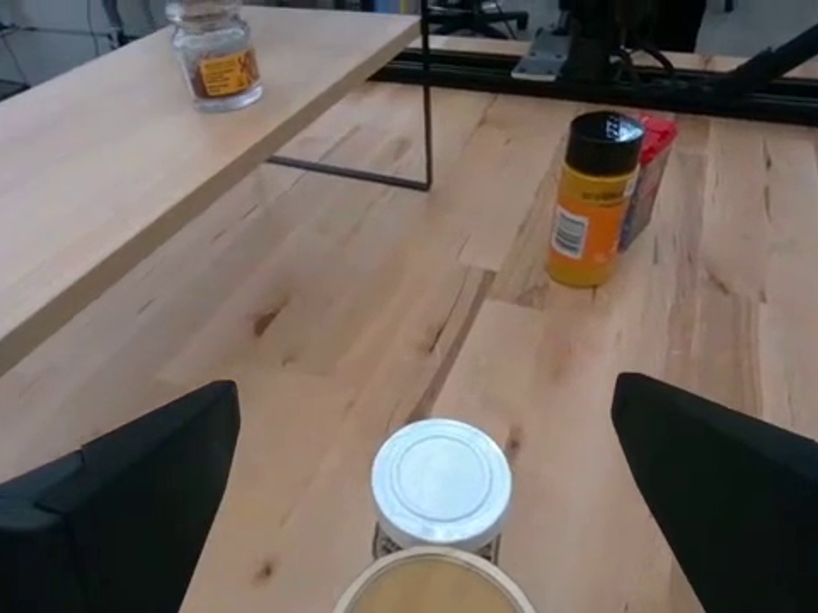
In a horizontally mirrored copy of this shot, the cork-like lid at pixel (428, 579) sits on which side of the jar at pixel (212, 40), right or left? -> left
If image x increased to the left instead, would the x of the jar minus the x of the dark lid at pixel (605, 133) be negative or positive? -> positive
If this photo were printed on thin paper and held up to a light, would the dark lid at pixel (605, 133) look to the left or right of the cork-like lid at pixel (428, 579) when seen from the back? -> left
